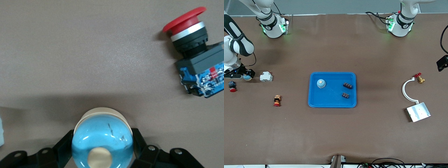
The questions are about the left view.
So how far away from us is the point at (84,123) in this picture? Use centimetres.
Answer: Approximately 12.4 cm.
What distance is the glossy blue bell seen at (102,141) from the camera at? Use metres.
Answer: Approximately 0.115 m.
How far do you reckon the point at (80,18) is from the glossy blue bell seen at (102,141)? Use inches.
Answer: Approximately 4.9 in.
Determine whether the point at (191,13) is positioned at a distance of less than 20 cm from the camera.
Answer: Yes.
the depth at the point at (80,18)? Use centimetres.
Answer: Approximately 14.2 cm.
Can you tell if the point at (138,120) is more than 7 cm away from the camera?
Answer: Yes.
